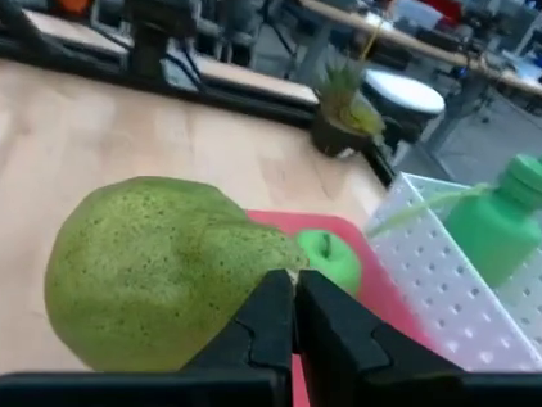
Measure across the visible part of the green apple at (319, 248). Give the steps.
True size ~ 6.3 cm
Endpoints: (297, 234), (360, 276)
Size in pixels = sqrt((360 - 297)**2 + (276 - 234)**2) = 76 px
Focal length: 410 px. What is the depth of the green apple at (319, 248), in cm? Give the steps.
Depth = focal length * true size / size in pixels = 410 * 6.3 / 76 = 34.0 cm
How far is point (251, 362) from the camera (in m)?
0.059
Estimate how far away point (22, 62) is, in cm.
54.5
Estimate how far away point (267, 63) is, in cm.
275.2
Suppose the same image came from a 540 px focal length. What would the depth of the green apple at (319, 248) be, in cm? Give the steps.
Depth = focal length * true size / size in pixels = 540 * 6.3 / 76 = 44.8 cm
